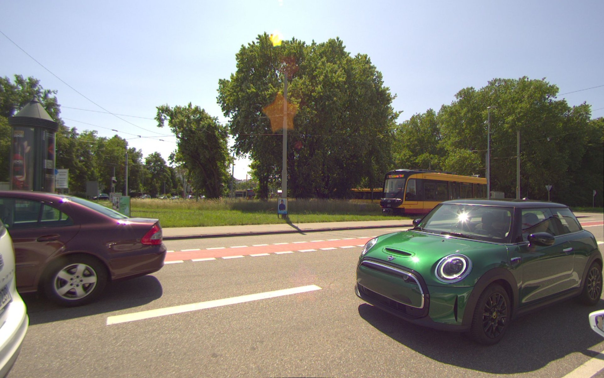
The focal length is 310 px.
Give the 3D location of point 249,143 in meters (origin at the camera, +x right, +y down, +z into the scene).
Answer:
(-5.43, -4.53, 30.65)

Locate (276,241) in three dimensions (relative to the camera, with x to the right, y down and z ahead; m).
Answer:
(-0.89, 1.55, 9.98)

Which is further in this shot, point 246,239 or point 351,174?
point 351,174

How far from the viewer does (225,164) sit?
41.8 m

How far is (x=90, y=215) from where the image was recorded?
418 centimetres

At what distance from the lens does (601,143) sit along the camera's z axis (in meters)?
51.6

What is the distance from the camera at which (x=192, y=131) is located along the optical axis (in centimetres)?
3887

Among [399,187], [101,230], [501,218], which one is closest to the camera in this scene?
[101,230]

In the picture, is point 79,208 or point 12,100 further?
point 12,100

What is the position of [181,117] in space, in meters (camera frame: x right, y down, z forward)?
(-15.28, -8.87, 38.55)

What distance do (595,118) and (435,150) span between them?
2858cm

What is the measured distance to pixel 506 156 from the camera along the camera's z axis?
51.8 metres

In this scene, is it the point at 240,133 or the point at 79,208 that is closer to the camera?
the point at 79,208

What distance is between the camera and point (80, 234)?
4007 millimetres

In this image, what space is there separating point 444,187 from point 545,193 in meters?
39.5

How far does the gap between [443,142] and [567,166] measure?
834 inches

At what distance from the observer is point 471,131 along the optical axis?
56.3m

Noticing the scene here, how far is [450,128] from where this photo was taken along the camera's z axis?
65.2 metres

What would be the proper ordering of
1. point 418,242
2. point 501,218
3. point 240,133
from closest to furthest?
1. point 418,242
2. point 501,218
3. point 240,133

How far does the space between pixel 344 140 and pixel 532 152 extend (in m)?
37.1

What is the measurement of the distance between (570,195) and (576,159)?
9338 millimetres

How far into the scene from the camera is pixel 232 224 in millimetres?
14473

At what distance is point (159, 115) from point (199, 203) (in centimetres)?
2052
